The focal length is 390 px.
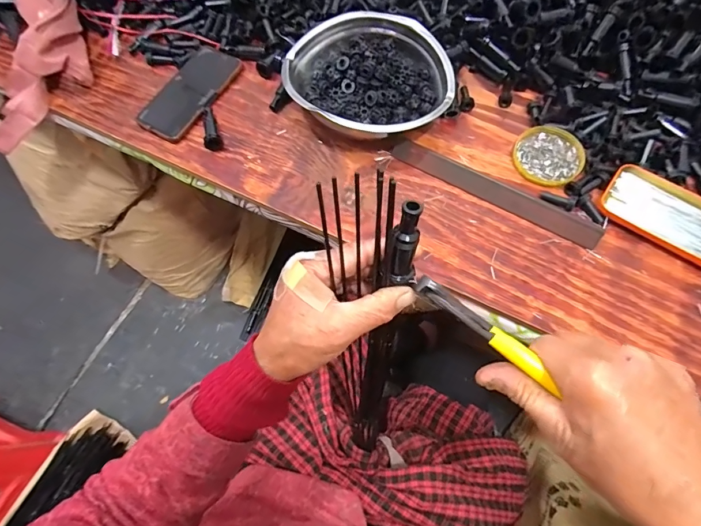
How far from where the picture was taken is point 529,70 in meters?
0.538

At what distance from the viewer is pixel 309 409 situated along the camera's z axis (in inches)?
20.68

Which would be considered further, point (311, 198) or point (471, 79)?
point (471, 79)

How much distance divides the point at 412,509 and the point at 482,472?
0.368ft

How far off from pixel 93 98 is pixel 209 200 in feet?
1.517

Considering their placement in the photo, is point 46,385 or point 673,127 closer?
point 673,127

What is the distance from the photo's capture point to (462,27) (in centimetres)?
55.4

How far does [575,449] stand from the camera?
21.7cm

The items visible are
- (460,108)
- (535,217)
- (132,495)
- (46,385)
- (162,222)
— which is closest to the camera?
(132,495)

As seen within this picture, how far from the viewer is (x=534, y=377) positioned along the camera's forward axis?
24.3cm

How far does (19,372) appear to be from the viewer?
1.296 meters

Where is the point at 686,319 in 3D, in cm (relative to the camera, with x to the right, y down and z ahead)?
(36.4, 6.1, 42.7)

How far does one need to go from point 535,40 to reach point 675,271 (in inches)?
13.73

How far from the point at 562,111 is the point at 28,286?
1565 mm

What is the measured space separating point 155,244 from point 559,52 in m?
1.004

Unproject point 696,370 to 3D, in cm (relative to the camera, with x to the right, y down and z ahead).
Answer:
(35.9, 11.2, 41.0)

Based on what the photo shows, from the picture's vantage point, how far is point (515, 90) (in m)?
0.570

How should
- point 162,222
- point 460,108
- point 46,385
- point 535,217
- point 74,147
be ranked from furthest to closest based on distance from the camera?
point 46,385
point 162,222
point 74,147
point 460,108
point 535,217

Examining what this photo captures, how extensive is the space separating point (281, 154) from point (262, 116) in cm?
7.9

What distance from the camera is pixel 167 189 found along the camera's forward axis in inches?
37.39

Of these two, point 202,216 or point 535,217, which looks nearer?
point 535,217

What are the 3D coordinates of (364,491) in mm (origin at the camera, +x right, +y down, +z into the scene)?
(16, 272, 471)

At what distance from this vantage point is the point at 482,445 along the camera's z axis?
527mm
